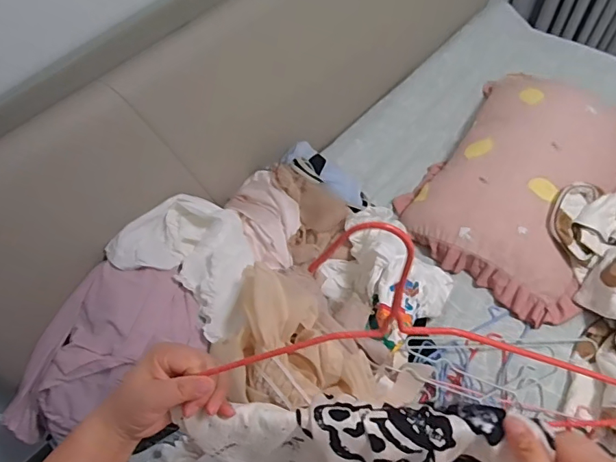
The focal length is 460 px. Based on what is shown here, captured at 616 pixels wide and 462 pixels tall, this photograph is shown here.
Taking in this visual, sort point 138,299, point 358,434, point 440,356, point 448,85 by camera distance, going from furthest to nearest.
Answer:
point 448,85, point 440,356, point 138,299, point 358,434

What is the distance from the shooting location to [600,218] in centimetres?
108.8

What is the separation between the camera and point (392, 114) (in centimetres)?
140.9

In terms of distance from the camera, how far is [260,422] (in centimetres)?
41.3

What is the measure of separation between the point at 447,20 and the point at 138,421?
1690mm

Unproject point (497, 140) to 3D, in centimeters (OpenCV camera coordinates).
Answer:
(45.7, -21.4, 119.1)

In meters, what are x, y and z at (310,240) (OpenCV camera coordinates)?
(0.004, 0.023, 1.012)

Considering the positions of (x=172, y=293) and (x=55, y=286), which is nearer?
(x=172, y=293)

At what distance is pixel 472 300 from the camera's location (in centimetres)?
105.3

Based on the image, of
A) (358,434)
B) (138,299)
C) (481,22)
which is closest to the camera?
(358,434)

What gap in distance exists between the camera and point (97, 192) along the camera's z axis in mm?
1004

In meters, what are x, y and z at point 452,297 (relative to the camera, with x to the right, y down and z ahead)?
(0.323, 0.152, 1.059)

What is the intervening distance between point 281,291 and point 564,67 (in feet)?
4.211

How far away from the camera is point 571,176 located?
3.772ft

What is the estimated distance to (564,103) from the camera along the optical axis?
1.255 m

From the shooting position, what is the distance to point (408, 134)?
1.377m

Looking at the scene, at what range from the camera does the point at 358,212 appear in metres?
1.021

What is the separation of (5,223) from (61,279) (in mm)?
222

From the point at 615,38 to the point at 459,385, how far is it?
1.933 m

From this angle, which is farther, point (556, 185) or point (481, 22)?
point (481, 22)

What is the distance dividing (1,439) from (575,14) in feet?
8.811

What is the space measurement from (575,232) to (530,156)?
0.682ft

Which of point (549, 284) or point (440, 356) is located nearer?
point (440, 356)
